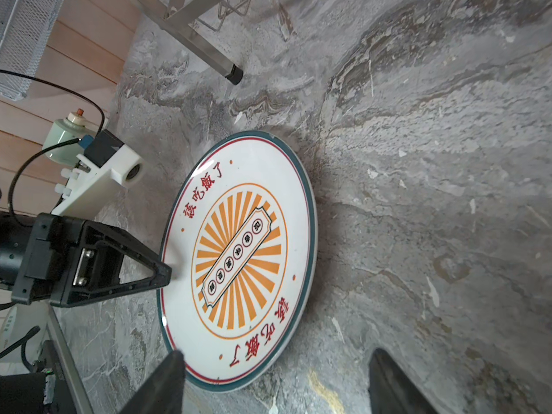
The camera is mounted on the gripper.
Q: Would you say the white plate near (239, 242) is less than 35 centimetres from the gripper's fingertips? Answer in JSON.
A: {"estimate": true}
